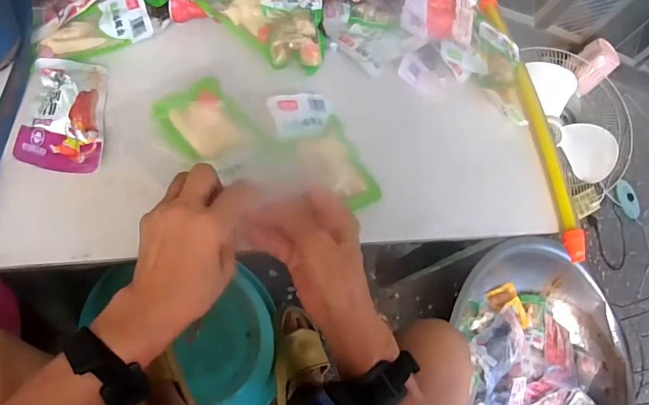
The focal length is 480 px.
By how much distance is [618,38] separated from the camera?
1.604 metres

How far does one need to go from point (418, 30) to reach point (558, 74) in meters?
0.619

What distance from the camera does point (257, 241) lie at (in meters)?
0.409

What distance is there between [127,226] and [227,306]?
15.11 inches

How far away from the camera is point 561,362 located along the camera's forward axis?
41.45 inches

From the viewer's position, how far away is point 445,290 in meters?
1.048

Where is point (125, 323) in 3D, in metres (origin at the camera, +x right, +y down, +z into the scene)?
(-0.139, 0.083, 0.305)

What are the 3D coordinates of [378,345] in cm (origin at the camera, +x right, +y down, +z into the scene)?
(4.2, 10.9, 35.4)

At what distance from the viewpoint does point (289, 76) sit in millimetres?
537

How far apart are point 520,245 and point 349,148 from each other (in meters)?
0.613

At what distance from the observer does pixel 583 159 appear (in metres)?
1.043

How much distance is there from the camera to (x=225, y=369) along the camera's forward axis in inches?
27.90

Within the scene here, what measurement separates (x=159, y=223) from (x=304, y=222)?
4.84 inches

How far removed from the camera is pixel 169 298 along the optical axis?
308mm

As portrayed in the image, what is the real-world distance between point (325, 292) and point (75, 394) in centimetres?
19.7

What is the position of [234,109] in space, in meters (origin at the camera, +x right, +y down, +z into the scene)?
(-0.093, -0.098, 0.488)

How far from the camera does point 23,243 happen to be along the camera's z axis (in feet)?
1.173
